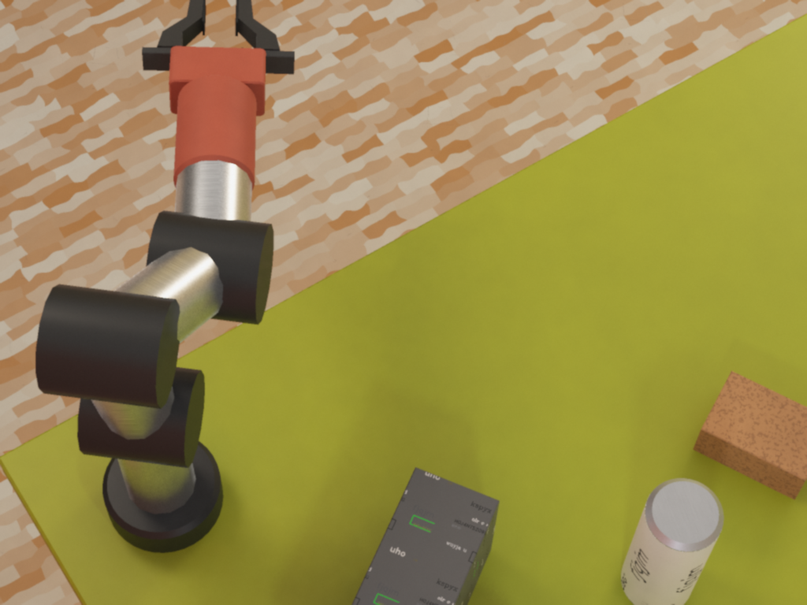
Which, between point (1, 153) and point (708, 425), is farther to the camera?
point (1, 153)

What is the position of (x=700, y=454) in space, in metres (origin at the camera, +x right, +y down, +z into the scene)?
(0.229, 0.118, 1.309)

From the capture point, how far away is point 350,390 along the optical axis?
52.36 inches

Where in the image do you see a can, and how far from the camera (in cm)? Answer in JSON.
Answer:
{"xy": [671, 543], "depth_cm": 113.1}

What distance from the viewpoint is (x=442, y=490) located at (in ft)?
3.893

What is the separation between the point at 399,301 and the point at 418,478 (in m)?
0.219

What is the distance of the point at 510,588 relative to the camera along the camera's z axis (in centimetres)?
125.3

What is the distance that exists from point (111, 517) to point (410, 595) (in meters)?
0.242

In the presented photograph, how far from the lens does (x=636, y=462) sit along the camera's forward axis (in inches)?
51.35

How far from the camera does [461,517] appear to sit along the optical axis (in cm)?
117.7

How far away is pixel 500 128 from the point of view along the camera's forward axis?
2.320 m

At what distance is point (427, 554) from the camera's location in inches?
45.78

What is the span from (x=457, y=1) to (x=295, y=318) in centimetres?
116.7

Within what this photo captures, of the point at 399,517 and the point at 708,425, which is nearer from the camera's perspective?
the point at 399,517

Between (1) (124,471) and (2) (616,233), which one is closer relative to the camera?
(1) (124,471)

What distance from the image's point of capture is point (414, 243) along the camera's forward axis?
1397 millimetres

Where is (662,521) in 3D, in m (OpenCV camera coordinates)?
(0.173, 0.147, 1.137)

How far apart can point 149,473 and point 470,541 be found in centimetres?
22.7
